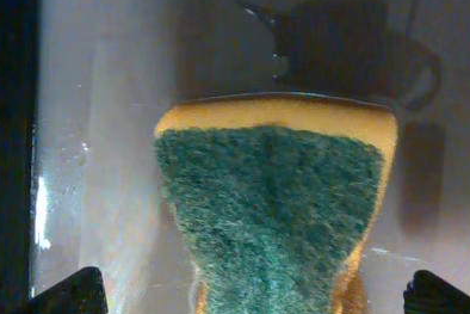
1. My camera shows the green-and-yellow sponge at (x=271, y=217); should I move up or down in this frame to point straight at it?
Move up in the image.
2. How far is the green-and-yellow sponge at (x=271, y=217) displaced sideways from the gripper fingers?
That's 0.004 m to the right.
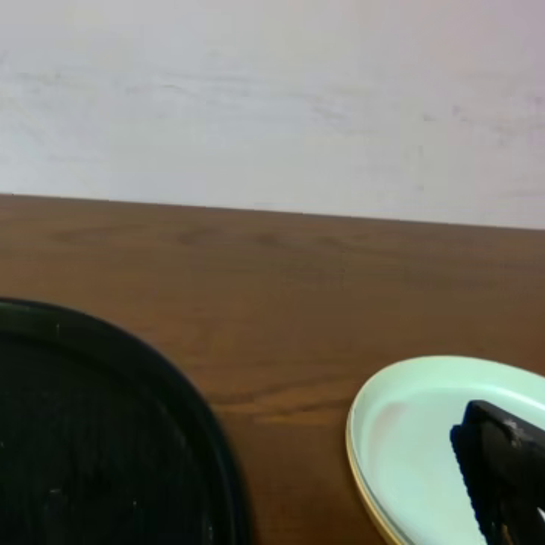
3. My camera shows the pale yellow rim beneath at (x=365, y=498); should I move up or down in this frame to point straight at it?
Move down in the image.
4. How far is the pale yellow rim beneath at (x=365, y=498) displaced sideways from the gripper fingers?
That's 0.088 m to the right.
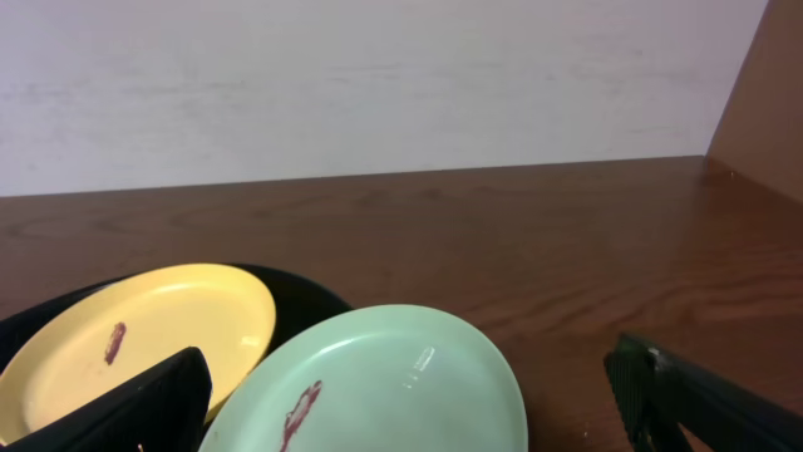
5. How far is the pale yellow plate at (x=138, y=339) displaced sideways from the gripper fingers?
That's 0.209 m to the left.
